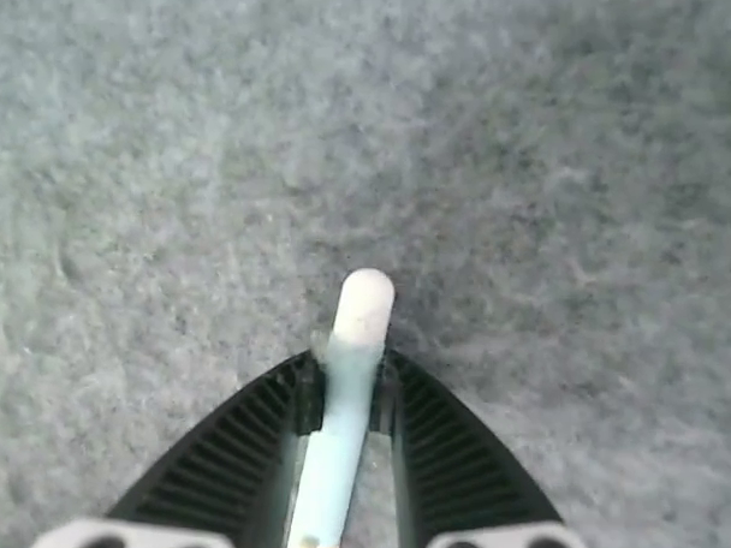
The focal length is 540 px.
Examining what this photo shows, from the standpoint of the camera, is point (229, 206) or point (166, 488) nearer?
point (166, 488)

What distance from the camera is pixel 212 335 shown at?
0.134 metres

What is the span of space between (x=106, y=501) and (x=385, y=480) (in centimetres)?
8.3

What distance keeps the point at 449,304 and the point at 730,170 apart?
0.058 meters

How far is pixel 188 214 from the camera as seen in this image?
0.430 feet

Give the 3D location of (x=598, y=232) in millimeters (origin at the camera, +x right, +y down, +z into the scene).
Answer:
(46, -8, 106)

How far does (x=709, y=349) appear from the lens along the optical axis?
0.104 m

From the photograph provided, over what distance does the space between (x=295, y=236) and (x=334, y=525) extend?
6.7 centimetres

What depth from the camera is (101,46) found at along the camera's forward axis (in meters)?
0.131

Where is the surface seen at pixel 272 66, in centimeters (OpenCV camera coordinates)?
(-2.0, -4.6, 12.0)

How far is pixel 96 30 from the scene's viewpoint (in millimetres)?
131

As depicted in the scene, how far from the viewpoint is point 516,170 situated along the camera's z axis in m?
0.109

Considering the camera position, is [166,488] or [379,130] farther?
[379,130]

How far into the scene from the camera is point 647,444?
11.0 centimetres

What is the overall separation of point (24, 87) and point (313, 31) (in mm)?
77

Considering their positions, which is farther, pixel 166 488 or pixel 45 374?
pixel 45 374

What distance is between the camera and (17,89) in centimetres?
13.9

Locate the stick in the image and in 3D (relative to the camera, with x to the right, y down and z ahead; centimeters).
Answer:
(351,375), at (-0.3, 2.2, 11.6)
